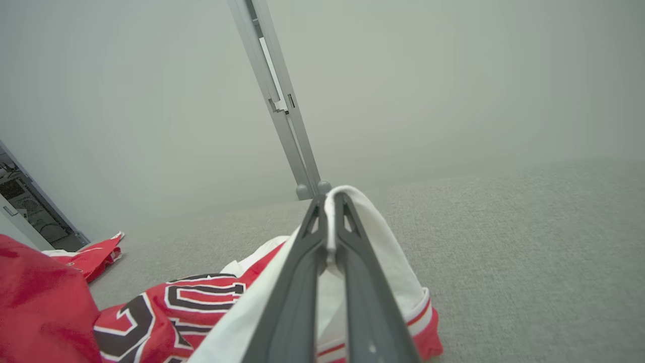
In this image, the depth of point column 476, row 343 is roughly 17.8 cm.
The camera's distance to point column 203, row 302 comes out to 18.9 cm.
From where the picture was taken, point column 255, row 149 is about 71.9 cm away.
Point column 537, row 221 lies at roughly 25.9 cm from the camera.
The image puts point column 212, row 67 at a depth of 62.2 cm.
